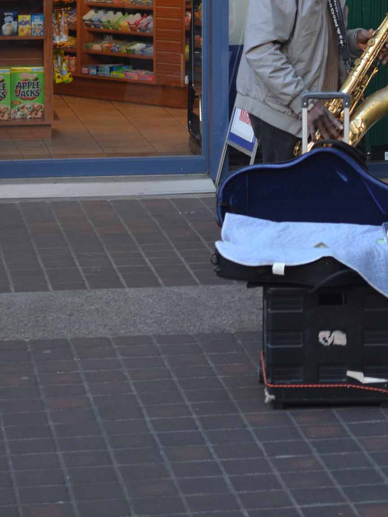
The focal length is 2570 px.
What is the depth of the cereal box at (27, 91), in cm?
1670.3
